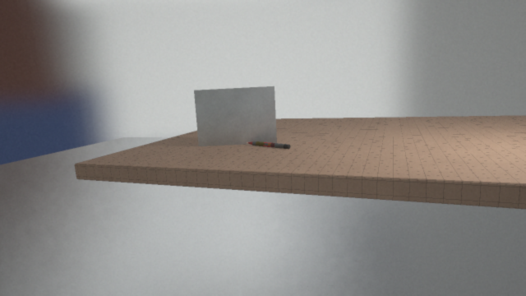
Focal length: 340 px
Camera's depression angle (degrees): 11°
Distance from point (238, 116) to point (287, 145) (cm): 13.3 cm
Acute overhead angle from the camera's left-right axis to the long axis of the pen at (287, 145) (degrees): 40°
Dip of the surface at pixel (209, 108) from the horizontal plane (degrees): 90°
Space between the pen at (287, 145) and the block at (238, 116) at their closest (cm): 0.7 cm
